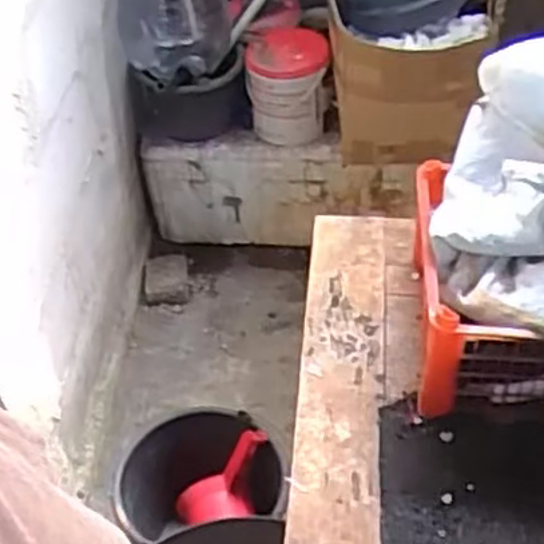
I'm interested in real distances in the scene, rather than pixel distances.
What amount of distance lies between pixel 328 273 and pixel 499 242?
268mm

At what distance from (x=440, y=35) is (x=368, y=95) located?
0.639ft

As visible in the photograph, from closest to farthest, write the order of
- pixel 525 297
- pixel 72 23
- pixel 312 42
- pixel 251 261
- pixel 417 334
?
pixel 525 297 → pixel 417 334 → pixel 72 23 → pixel 312 42 → pixel 251 261

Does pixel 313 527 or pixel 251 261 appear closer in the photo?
pixel 313 527

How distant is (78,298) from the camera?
1.523 meters

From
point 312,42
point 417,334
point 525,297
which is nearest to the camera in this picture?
point 525,297

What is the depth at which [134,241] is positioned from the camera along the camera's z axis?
1.865 meters

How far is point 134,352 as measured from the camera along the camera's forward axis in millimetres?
1818

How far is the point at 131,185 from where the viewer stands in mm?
1853

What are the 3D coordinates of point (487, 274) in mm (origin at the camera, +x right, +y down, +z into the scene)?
(214, 3, 865)

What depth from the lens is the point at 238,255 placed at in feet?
6.642

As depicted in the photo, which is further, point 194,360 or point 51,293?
point 194,360

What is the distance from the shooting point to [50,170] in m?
1.365

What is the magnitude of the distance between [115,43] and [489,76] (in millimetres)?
910

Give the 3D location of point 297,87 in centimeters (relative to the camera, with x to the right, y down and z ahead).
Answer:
(4.9, -36.3, 169.6)

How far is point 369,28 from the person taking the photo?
1.668m

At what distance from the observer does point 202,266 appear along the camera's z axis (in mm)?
2017

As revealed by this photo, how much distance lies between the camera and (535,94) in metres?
0.912

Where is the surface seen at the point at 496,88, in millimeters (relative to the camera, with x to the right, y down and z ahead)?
(233, -190, 905)

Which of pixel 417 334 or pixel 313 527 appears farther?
pixel 417 334

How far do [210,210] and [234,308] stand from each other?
0.739 ft

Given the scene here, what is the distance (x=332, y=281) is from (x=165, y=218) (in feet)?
3.224

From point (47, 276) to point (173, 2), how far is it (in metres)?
0.585
